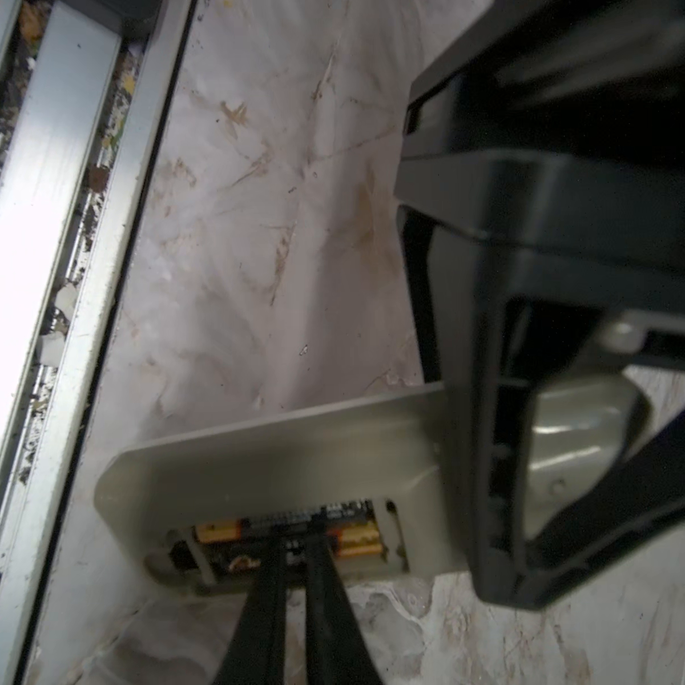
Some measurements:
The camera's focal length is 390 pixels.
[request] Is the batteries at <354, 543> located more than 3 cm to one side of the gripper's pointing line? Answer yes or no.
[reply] no
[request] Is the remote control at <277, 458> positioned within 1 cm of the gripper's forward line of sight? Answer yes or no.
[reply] no
